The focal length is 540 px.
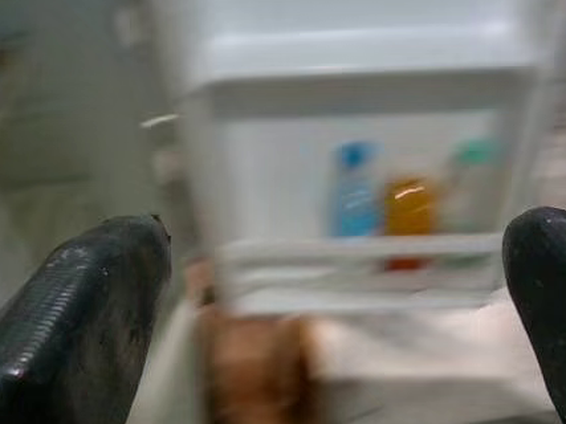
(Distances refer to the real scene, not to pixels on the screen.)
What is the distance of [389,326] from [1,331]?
102.1 cm

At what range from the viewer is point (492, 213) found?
564 mm

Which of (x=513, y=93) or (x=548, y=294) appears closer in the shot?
(x=548, y=294)

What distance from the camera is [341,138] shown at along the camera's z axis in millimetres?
532

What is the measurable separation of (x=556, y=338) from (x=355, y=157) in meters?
0.465

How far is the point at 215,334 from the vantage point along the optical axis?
841 millimetres

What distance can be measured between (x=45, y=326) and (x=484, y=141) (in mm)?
519

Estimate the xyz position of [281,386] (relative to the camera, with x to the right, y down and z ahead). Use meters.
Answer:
(-0.001, 0.288, 0.882)

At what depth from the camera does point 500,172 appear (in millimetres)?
535

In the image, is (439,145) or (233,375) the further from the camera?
(233,375)

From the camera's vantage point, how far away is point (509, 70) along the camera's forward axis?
0.465 metres

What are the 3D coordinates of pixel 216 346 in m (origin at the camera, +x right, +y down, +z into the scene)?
(-0.102, 0.209, 0.834)

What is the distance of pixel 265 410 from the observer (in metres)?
0.886

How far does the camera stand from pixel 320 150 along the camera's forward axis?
0.544m

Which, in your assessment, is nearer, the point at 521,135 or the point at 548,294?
the point at 548,294

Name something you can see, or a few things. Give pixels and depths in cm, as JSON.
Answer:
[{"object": "bottles", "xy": [404, 203], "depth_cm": 56.2}]

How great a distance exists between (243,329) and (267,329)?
0.038m

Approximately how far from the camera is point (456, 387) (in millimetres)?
936
